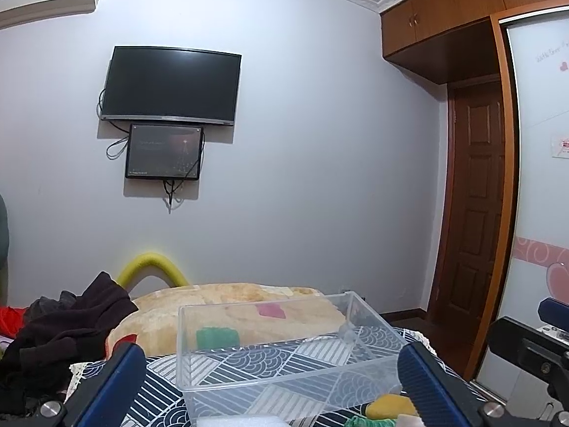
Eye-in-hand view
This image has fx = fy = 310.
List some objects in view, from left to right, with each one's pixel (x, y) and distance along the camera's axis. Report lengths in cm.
- black flat-screen television: [143, 82]; 129.4 cm
- small black monitor: [154, 151]; 140.3 cm
- clear plastic bin: [304, 359]; 40.5 cm
- yellow sponge: [388, 406]; 27.7 cm

